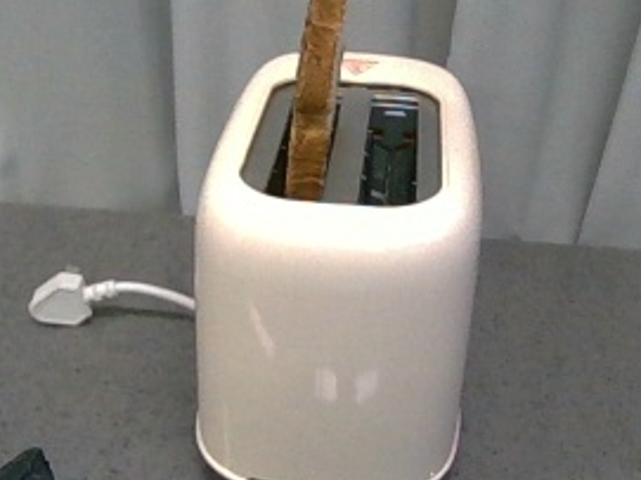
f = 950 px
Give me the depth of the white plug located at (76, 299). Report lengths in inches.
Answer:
approximately 23.6 in
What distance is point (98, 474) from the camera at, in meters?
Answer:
approximately 0.488 m
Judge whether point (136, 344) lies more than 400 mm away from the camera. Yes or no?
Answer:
yes
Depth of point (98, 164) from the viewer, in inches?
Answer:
approximately 29.0 in
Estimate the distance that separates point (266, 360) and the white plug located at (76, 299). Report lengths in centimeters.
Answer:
approximately 22.0 cm
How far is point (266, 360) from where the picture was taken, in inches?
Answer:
approximately 16.6 in
